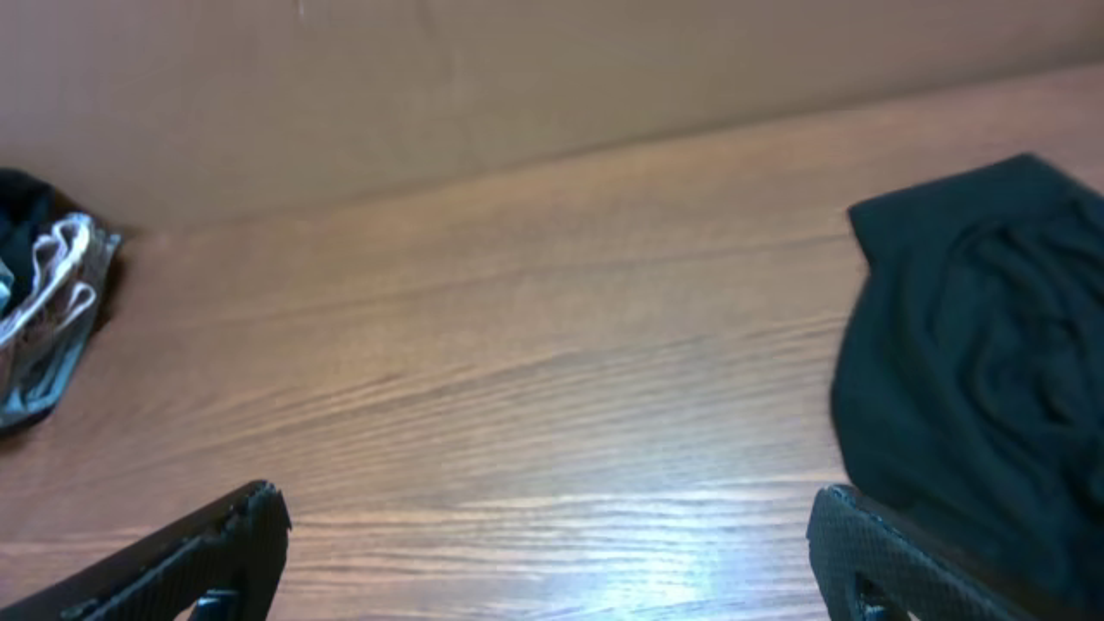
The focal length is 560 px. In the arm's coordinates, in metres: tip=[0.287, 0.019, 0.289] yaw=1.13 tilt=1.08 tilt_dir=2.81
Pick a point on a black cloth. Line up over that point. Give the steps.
Black cloth: pixel (968, 387)
Spot straight below the gripper: below the picture
Error right in the picture: about 0.231 m
Error up in the picture: about 0.154 m
Picture right, in the arm's axes = (cos(yaw), sin(yaw)) = (cos(1.13), sin(1.13)) = (0.427, 0.904)
Picture up, in the arm's axes = (-sin(yaw), cos(yaw)) = (-0.904, 0.427)
Move = error right * picture right + error up * picture up = 0.231 * (0.427, 0.904) + 0.154 * (-0.904, 0.427) = (-0.041, 0.275) m
Goal = tip + move = (0.287, 0.019) + (-0.041, 0.275) = (0.246, 0.294) m
Length of the move = sqrt((-0.041)^2 + 0.275^2) = 0.278 m
Lined up before the move (within 0.02 m)? 0.278 >= 0.02, so no
